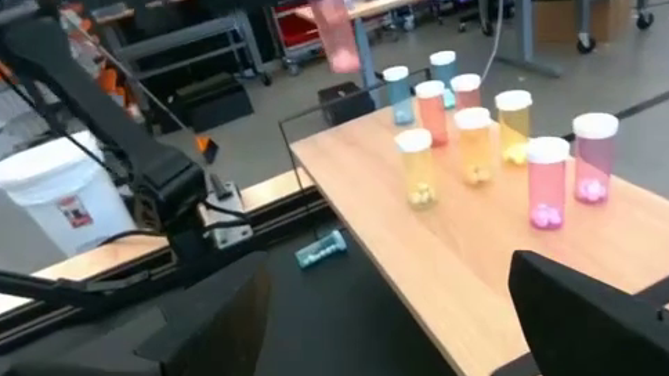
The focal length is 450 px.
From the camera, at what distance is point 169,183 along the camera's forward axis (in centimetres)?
56.0

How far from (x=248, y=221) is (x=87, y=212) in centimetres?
188.7

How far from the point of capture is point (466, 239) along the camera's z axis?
0.319 m

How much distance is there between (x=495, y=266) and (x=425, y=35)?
432.4cm

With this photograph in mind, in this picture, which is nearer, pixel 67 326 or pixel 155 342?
pixel 155 342

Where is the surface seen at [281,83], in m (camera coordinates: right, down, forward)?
(-0.496, -0.977, 4.211)

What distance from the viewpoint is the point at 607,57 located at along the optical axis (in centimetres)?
295.0

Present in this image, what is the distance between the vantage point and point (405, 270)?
30.9 cm

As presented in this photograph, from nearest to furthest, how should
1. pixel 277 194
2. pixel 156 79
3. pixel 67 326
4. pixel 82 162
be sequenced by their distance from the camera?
pixel 67 326, pixel 277 194, pixel 82 162, pixel 156 79

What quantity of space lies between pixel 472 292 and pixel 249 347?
21.6 centimetres

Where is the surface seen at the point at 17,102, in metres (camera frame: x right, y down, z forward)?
(-1.549, -0.415, 2.204)

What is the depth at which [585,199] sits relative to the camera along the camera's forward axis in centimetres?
31.8

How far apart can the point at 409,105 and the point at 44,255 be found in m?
2.588

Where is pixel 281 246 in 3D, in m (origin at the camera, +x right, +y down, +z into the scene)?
(-0.073, 0.081, 0.615)

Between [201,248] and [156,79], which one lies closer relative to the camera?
[201,248]

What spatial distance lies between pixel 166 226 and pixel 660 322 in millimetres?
579

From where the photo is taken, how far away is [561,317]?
83 millimetres

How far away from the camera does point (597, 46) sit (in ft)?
10.323

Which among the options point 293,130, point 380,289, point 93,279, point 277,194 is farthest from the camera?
point 293,130

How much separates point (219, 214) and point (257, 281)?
59.6cm

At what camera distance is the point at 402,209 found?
36.9cm

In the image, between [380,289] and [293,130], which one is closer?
[380,289]

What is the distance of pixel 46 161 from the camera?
206.7cm
